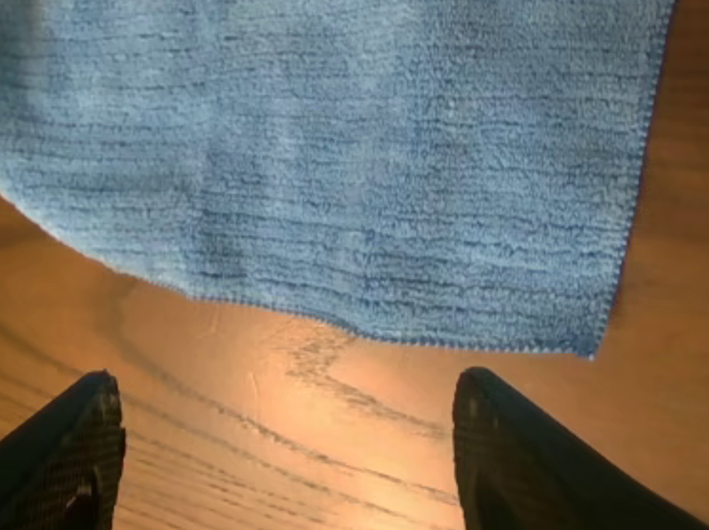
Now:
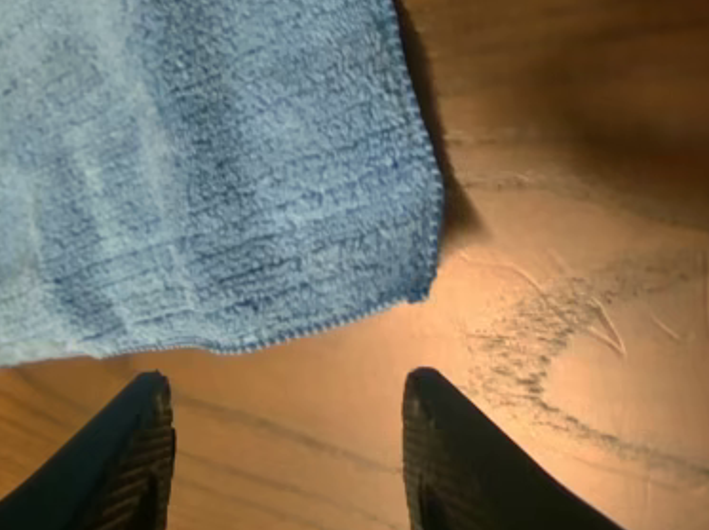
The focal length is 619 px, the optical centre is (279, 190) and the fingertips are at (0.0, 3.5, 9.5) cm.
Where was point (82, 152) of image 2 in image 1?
[287, 121]
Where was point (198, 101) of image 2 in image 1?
[447, 137]
